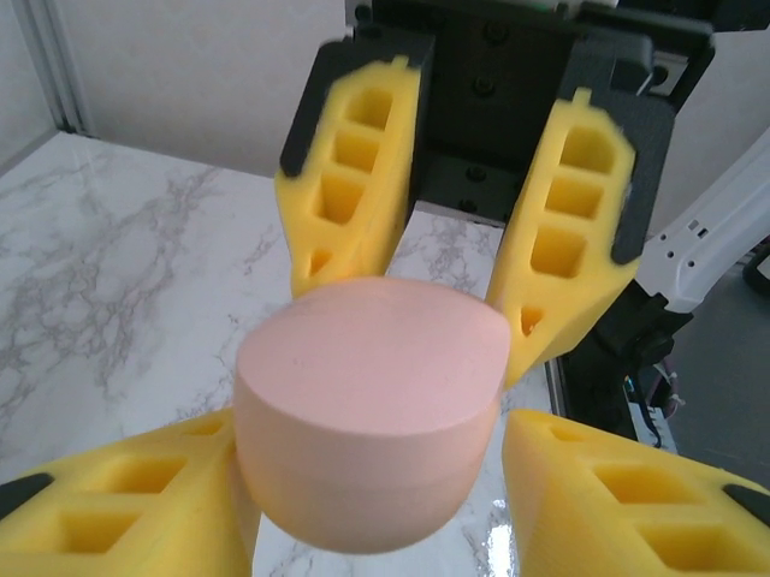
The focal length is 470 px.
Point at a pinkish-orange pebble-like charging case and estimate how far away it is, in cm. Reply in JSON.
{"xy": [369, 384], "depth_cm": 6.5}
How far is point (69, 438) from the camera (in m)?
0.39
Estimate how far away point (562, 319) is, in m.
0.09
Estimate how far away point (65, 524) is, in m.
0.06
